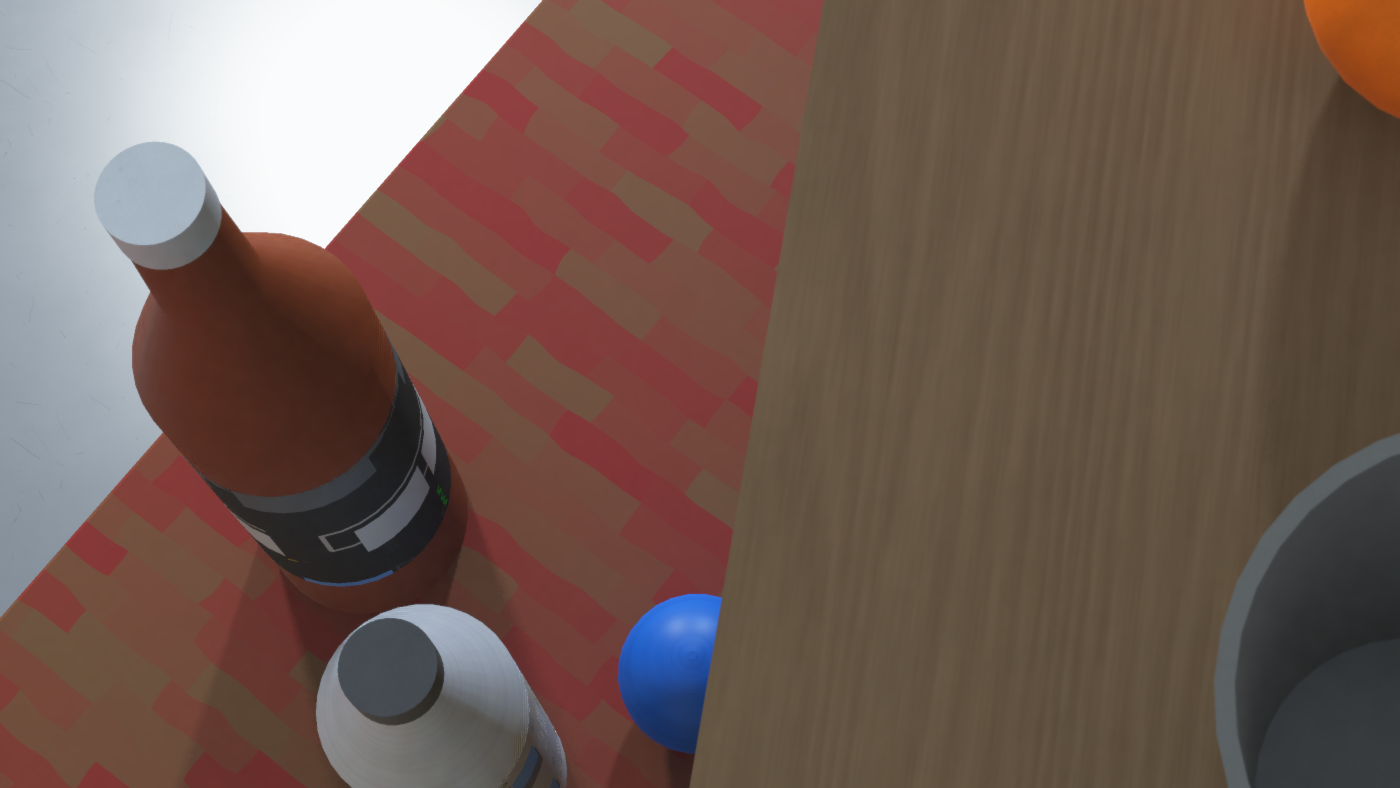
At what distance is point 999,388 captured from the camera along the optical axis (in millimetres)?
462

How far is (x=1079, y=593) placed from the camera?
1.470ft

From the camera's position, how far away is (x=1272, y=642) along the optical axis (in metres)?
0.40

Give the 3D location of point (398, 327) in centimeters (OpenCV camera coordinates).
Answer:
(-11.8, -2.6, 95.9)

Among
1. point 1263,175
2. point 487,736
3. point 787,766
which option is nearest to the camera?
point 787,766

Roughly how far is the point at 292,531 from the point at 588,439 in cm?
15.5

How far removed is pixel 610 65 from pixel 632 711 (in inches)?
10.83

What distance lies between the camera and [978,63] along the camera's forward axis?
48.5 centimetres

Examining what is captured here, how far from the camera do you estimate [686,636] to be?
853 mm

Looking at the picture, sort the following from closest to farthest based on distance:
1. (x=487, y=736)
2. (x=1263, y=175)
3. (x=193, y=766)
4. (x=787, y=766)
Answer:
(x=787, y=766), (x=1263, y=175), (x=487, y=736), (x=193, y=766)

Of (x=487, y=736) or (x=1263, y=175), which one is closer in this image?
(x=1263, y=175)

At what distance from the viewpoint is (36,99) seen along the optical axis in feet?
5.58

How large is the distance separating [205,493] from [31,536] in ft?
2.30

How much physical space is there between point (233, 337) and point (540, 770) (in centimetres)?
20.7

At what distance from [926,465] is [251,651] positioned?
514 mm

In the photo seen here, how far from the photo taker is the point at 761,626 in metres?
0.45

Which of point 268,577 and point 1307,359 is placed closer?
point 1307,359

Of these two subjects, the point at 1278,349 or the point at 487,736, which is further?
the point at 487,736

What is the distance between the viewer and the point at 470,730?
0.76 meters

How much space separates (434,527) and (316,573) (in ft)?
0.15

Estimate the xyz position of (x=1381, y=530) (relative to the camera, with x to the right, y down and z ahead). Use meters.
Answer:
(0.110, 0.022, 0.395)

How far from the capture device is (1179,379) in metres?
0.46

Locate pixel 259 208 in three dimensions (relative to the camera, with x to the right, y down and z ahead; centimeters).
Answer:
(-29.8, -12.6, 166.3)
